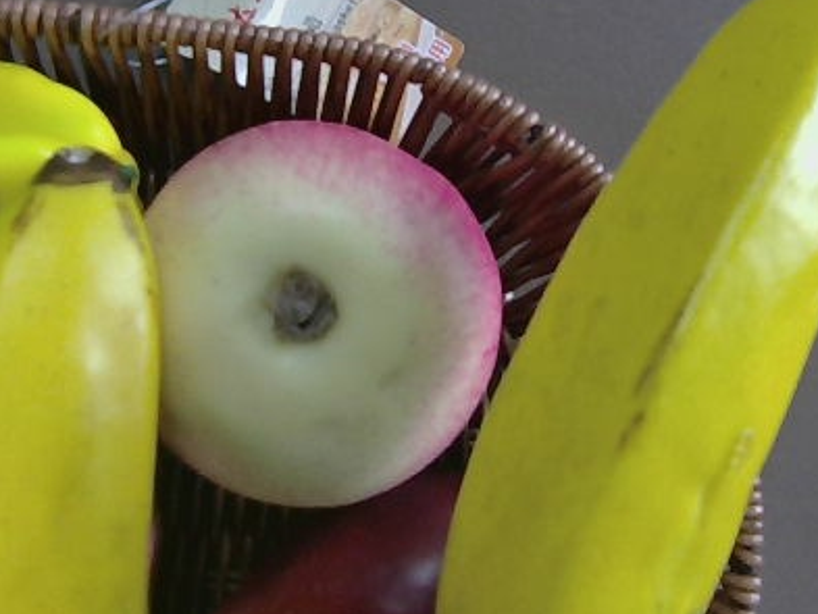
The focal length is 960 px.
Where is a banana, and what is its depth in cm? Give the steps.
Pixel: (646, 388)
Edge pixels: (561, 264), (801, 369)
Apparent size = √((801 - 561)² + (369 - 264)²) = 262 px
Actual size ≈ 3.3 cm
Distance = focal length × actual size / apparent size = 960 × 3.3 / 262 = 12.1 cm
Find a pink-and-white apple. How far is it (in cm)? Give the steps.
Pixel: (331, 279)
Edge pixels: (316, 121), (339, 505)
Apparent size = √((339 - 316)² + (505 - 121)²) = 385 px
Actual size ≈ 7.5 cm
Distance = focal length × actual size / apparent size = 960 × 7.5 / 385 = 18.7 cm
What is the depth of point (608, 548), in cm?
10.9
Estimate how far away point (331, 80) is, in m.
0.223
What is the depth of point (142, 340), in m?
0.161
